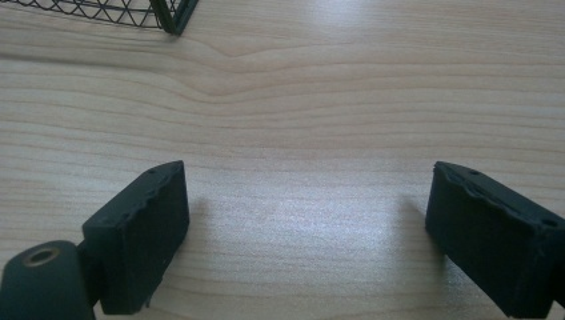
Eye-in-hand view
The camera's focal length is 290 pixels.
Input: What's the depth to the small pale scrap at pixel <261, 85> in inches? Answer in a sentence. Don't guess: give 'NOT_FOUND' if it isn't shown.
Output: NOT_FOUND
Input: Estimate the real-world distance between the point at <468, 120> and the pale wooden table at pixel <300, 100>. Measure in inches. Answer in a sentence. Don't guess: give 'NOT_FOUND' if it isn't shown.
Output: The distance from the point at <468, 120> to the pale wooden table at pixel <300, 100> is 2.9 in.
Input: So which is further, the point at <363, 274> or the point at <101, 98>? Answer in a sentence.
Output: Between the point at <101, 98> and the point at <363, 274>, the one that lies farther from the camera is the point at <101, 98>.
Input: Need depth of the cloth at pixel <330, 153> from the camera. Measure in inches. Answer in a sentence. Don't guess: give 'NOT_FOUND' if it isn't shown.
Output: NOT_FOUND
